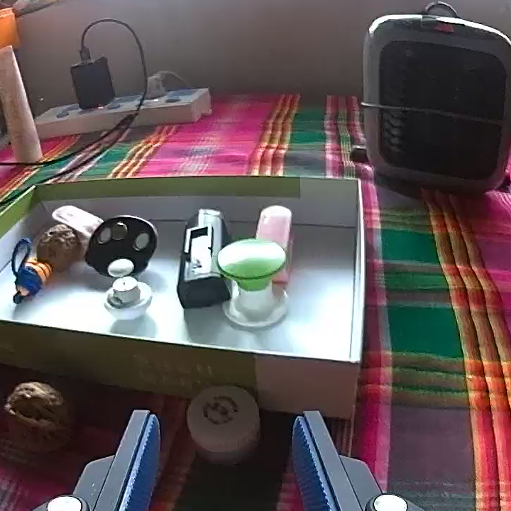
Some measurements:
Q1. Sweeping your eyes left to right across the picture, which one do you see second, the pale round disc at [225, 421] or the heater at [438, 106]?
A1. the heater

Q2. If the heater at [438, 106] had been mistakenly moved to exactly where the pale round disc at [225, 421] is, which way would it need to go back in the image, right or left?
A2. right

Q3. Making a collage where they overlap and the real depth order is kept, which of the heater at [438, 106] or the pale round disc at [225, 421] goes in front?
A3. the pale round disc

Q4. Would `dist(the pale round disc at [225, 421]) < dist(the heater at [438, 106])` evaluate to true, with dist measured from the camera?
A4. yes

